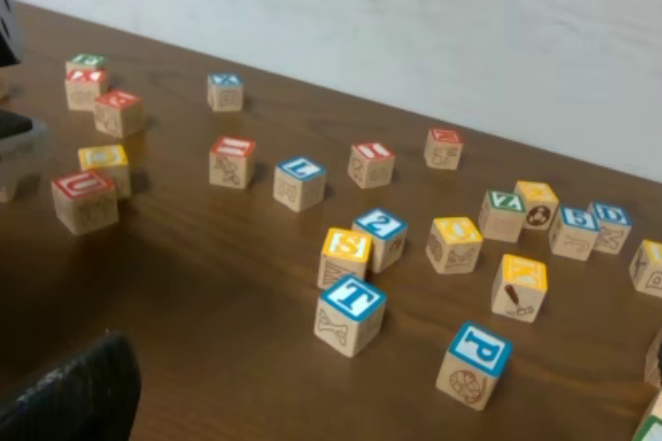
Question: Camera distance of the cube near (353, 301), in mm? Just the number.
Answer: 302

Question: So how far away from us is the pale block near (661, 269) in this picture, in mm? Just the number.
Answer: 403

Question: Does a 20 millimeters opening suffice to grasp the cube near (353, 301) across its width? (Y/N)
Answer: N

